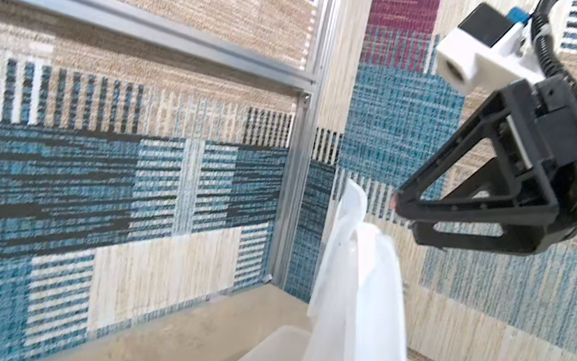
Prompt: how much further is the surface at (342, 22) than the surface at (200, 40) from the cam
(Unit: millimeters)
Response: The surface at (342, 22) sits 185 mm further back.

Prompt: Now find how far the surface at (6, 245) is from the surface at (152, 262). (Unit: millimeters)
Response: Straight line: 180 mm.

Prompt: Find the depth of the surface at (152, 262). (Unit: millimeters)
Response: Roughly 652 mm from the viewpoint.

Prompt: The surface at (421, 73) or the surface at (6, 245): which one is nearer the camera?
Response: Looks like the surface at (6, 245).

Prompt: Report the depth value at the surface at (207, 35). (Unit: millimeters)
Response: The depth is 567 mm.

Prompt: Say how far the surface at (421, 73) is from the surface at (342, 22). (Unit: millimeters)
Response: Somewhere around 183 mm.

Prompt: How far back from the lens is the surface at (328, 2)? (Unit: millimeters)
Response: Close to 740 mm.

